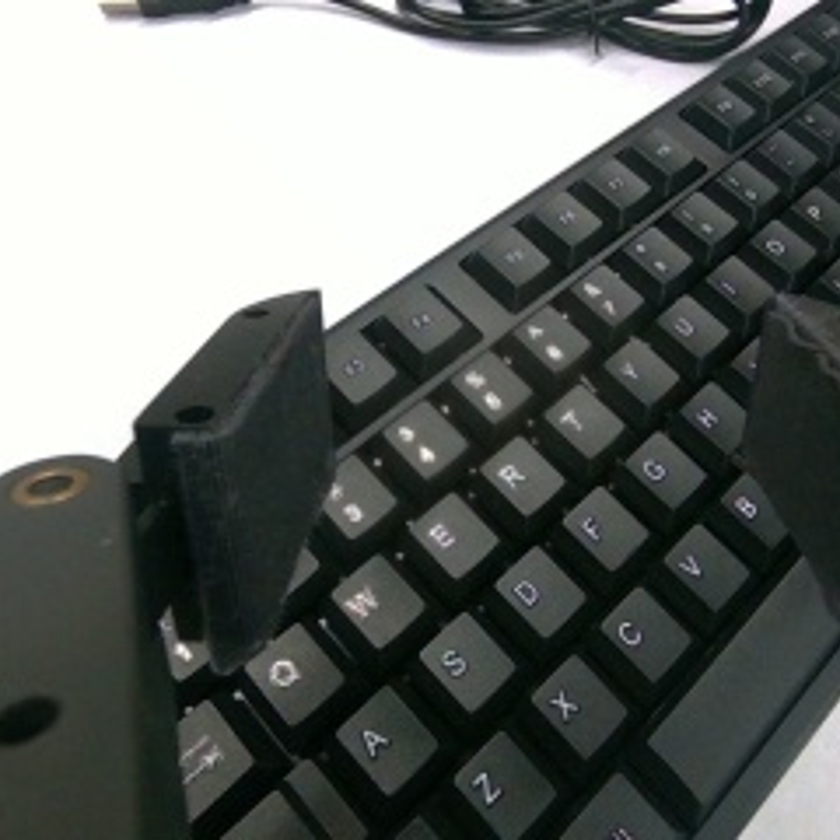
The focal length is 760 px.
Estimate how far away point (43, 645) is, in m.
0.057
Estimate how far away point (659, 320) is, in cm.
17.4
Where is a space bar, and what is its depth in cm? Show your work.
Pixel: (708, 736)
Edges: (712, 667), (779, 723)
Size in pixels = √((779 − 712)² + (723 − 667)²) = 87 px
True size ≈ 1.6 cm
Depth = focal length × true size ÷ size in pixels = 760 × 1.6 ÷ 87 = 14.0 cm
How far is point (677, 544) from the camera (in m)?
0.151
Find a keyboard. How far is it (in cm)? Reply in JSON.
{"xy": [558, 663], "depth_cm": 14.2}
